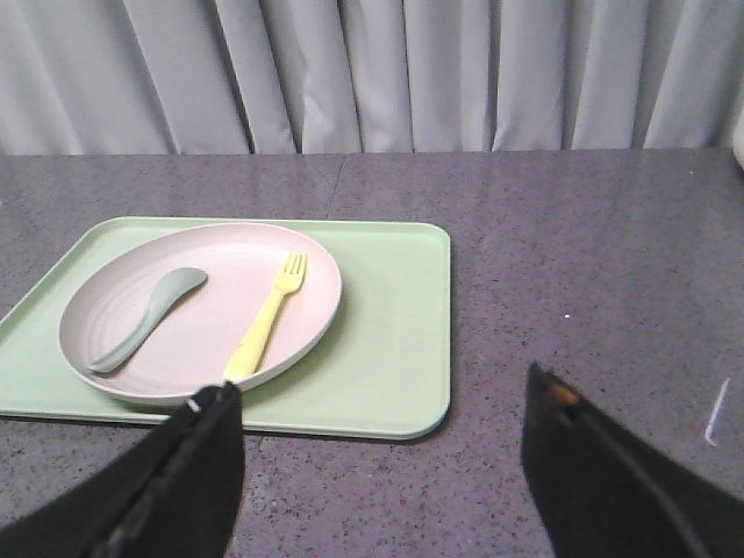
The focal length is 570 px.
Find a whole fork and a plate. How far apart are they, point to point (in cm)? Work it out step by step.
Whole fork: at (244, 360), depth ≈ 44.6 cm
Plate: at (184, 355), depth ≈ 45.3 cm
Gap in the image plane ≈ 4.9 cm
Depth gap = 45.3 - 44.6 = 0.7 cm
Straight-line distance = √(gap in the image plane² + depth gap²) = √(4.9² + 0.7²) = 4.9 cm
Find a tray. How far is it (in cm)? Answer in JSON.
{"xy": [373, 380], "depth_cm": 42.4}
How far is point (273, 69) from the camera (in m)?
0.728
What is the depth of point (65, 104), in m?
0.773
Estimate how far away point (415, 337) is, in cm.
45.9
